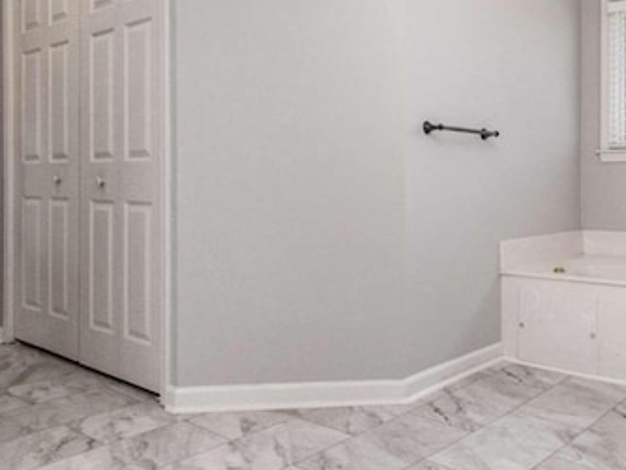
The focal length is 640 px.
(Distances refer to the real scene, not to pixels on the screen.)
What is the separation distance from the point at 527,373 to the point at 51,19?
283 centimetres

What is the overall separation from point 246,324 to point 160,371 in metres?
0.40

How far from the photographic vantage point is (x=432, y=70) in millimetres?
2597

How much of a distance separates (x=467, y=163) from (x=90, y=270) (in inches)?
69.5

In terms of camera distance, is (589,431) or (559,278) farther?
(559,278)

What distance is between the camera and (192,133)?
2.50 m

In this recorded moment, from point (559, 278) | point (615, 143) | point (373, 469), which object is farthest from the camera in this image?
point (615, 143)

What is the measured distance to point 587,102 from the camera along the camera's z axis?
11.8 ft

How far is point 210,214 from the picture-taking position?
8.27 ft

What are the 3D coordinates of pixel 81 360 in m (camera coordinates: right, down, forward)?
(-1.04, 0.57, 3.16)

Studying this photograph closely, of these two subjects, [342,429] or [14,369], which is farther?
[14,369]

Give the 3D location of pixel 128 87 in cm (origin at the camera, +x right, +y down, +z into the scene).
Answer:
(-76, -63, 277)

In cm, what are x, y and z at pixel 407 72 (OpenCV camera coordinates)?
(38, -65, 249)

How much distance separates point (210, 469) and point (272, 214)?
0.93 m

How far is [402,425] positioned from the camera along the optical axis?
7.68 ft

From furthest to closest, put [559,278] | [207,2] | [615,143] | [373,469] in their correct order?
[615,143] → [559,278] → [207,2] → [373,469]

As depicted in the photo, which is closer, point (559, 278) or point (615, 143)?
point (559, 278)

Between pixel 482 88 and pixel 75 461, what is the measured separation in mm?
2168

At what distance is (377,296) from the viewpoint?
257 centimetres

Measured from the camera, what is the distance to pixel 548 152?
3.37 m

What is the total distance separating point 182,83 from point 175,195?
1.40ft

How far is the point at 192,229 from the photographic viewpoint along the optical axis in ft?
8.28

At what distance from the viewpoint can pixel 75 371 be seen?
3108 mm
